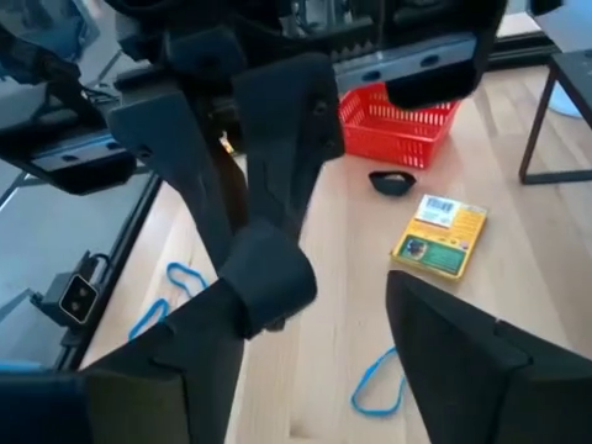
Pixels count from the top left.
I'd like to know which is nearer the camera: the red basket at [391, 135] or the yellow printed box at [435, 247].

That would be the yellow printed box.

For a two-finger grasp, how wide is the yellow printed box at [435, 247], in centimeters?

It measures about 7.1 cm.

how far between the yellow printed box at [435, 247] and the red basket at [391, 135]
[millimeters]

Just about 158 mm.

